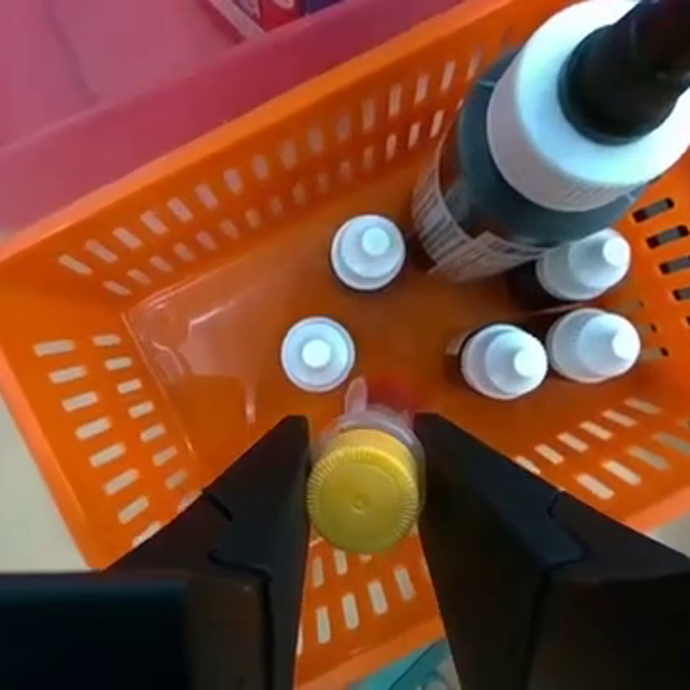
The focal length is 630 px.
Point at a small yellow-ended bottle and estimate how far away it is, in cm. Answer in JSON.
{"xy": [367, 487], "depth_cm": 8.6}
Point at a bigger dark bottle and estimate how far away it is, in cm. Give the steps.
Location: (579, 117)
Opposite edges: (513, 54), (643, 184)
Size in the image = √((643 - 513)² + (184 - 54)²) = 184 px
Physical size ≈ 2.6 cm
Distance from the camera = focal length · physical size / size in the image = 630 · 2.6 / 184 = 8.9 cm
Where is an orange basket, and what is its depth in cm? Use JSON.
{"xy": [133, 305], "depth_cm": 18.2}
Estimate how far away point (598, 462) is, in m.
0.153
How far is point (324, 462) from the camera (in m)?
0.087
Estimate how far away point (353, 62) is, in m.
0.127
